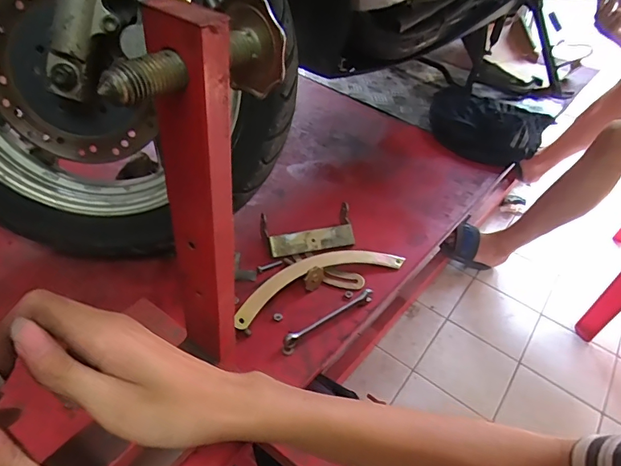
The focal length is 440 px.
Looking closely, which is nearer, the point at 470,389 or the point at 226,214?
the point at 226,214

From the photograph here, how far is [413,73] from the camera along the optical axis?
1.22 meters

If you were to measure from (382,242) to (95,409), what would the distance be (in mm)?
496

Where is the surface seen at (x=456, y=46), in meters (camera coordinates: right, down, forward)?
(0.408, -0.519, 1.240)

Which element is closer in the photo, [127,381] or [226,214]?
[127,381]

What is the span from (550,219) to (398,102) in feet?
1.66

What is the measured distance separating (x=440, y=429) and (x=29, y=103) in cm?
49.8

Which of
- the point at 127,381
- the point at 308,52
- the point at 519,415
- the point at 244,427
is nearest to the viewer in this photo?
the point at 127,381

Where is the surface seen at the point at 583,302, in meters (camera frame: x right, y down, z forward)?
(1.053, 0.270, 1.717)

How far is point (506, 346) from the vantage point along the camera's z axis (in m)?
1.18

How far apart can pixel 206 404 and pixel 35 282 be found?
419 mm

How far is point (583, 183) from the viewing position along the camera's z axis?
1072 millimetres

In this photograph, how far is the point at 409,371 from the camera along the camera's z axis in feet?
3.56

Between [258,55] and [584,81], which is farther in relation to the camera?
[584,81]

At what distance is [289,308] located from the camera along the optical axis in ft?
1.84

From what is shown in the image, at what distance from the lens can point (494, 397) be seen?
3.496 feet

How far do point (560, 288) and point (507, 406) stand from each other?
2.702ft

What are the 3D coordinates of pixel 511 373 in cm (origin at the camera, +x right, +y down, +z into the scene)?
(50.7, 35.5, 111.8)

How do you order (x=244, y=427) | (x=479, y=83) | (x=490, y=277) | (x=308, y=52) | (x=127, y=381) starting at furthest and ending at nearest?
(x=490, y=277) > (x=479, y=83) > (x=308, y=52) > (x=244, y=427) > (x=127, y=381)

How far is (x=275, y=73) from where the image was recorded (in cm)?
24.9

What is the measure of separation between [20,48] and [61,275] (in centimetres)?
27.2

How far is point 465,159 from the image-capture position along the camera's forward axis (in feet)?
2.91

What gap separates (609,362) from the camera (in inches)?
46.73
